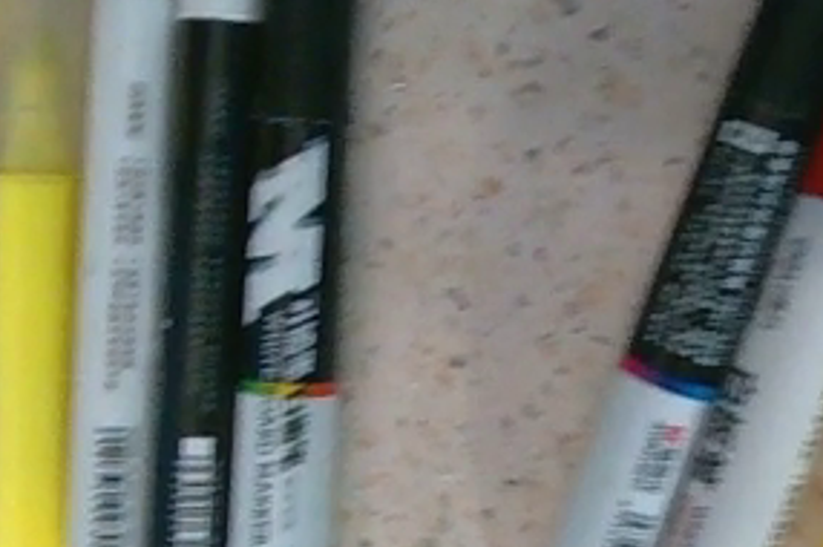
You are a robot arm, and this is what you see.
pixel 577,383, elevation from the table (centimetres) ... 0.0
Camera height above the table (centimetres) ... 18.0
